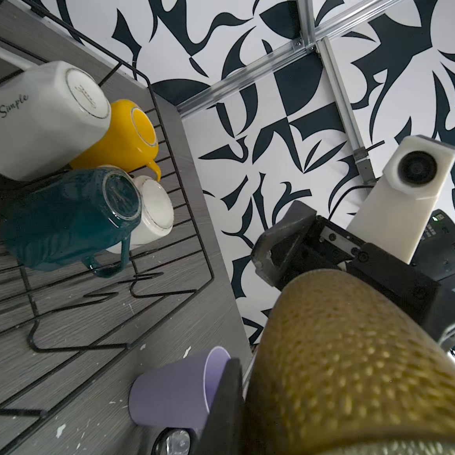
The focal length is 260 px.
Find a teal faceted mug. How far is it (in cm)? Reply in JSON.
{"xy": [80, 216], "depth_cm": 23.1}
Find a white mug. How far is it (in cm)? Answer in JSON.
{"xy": [38, 120], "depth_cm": 23.7}
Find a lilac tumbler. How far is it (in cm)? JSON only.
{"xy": [172, 394], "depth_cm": 32.5}
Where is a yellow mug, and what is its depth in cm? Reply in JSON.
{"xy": [125, 149], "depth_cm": 33.2}
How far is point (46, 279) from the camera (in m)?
0.301
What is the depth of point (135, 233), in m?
0.340
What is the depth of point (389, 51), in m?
0.684
